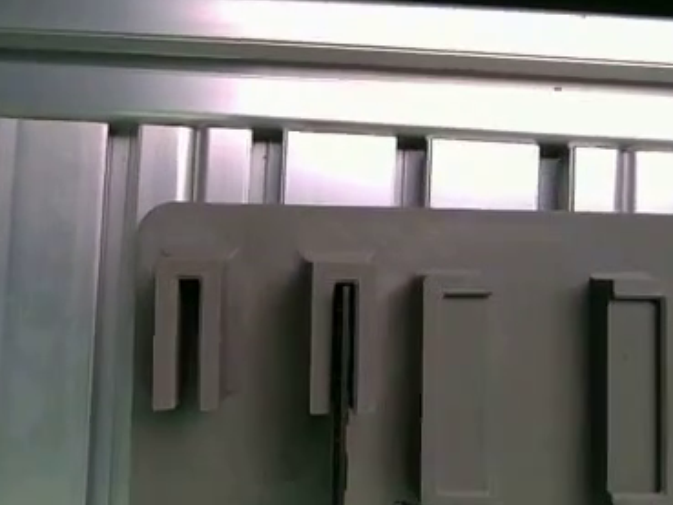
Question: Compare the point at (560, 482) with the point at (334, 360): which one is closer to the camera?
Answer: The point at (334, 360) is the nearer one.

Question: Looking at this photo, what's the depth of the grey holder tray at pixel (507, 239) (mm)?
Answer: The camera is 195 mm from the grey holder tray at pixel (507, 239).

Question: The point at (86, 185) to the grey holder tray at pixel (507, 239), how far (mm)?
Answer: Somewhere around 113 mm.

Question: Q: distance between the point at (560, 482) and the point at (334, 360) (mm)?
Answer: 75 mm

